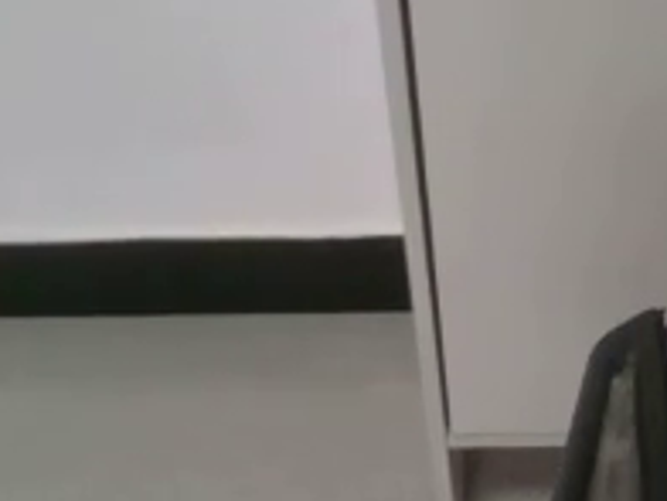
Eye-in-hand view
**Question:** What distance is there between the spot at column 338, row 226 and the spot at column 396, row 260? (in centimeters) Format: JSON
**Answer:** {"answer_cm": 4.9}

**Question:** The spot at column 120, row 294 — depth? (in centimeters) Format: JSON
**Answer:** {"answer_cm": 91.3}

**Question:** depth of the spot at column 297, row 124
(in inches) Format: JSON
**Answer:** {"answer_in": 31.9}

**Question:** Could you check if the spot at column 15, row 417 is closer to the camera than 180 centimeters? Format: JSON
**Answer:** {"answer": true}

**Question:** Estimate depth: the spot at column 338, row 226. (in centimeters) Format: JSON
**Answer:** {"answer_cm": 85.9}

